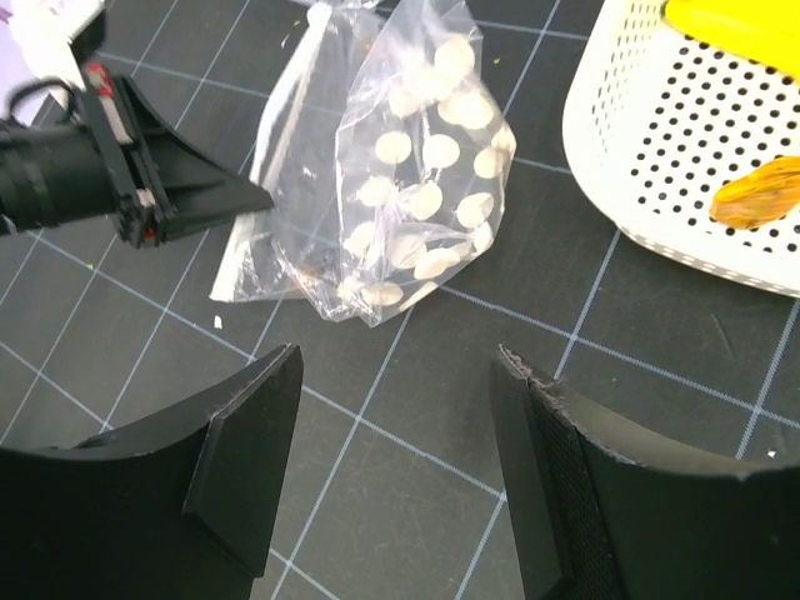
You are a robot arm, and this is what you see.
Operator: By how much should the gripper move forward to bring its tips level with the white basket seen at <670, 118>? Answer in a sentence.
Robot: Along the gripper's pointing direction, the white basket seen at <670, 118> lies ahead of the fingertips by 21.6 centimetres.
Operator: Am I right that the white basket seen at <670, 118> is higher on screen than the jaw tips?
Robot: Yes.
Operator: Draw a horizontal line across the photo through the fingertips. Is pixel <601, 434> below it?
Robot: Yes.
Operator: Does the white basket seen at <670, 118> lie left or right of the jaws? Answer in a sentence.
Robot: Relative to the end effector, the white basket seen at <670, 118> falls on the right.
